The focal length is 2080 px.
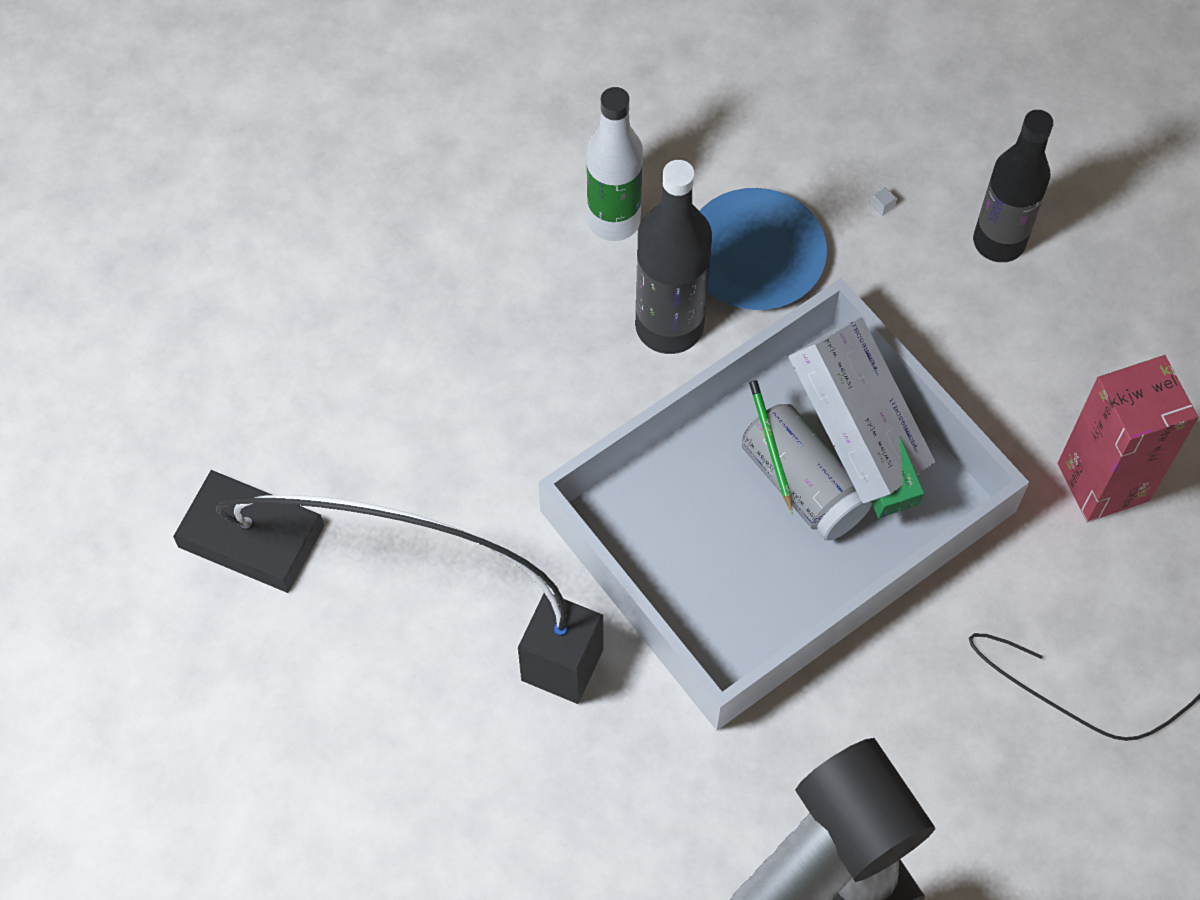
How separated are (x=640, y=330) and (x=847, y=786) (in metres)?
0.825

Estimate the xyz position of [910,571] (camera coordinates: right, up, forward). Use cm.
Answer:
(31.2, -12.2, 208.9)

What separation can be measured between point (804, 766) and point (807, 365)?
1.315ft

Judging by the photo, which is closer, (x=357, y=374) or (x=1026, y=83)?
(x=357, y=374)

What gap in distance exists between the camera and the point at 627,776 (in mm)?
2065

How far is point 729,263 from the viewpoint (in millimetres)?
2313

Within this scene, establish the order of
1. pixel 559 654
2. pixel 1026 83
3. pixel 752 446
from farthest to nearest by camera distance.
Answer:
pixel 1026 83, pixel 752 446, pixel 559 654

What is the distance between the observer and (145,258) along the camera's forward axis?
7.617 ft

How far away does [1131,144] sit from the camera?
238.5 cm

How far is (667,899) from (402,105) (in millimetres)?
968

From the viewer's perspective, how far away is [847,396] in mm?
2089

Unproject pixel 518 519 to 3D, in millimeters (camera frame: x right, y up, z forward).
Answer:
(-86, -73, 2185)

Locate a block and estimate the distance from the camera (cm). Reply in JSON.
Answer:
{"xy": [883, 201], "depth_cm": 232.9}

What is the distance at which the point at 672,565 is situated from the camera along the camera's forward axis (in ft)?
7.083

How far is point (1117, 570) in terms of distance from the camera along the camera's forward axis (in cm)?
215.9

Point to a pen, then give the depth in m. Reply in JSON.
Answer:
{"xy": [771, 443], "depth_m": 2.144}

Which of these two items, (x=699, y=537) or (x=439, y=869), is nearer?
(x=439, y=869)

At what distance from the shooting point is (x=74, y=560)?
216.6cm

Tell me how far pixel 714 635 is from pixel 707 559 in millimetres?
84
